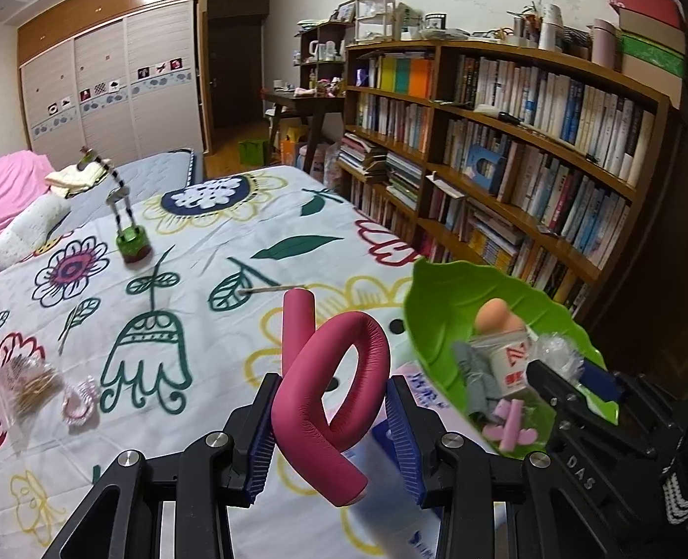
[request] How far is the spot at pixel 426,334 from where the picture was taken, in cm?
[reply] 25.4 cm
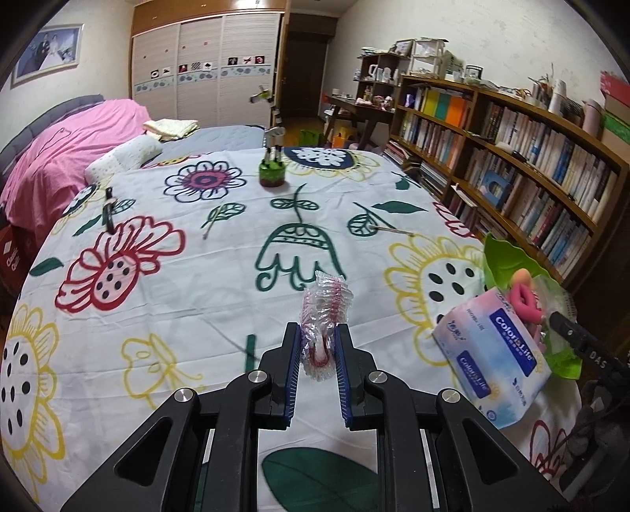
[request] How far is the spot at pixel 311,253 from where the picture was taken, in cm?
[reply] 27.5 cm
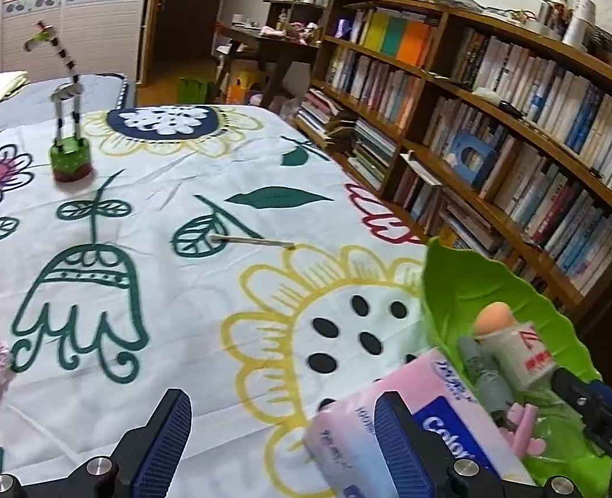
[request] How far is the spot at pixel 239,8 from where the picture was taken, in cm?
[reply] 352.5 cm
